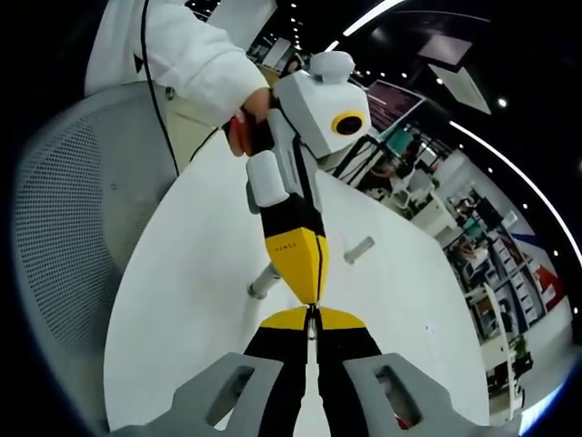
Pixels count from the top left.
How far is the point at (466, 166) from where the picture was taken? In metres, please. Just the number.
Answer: 4.09
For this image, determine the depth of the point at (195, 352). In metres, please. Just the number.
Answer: 0.14
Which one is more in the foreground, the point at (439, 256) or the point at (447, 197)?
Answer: point at (439, 256)
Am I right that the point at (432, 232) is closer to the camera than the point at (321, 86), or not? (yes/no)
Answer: no
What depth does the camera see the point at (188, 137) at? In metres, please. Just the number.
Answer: 1.63
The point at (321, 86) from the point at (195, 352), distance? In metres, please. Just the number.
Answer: 0.26
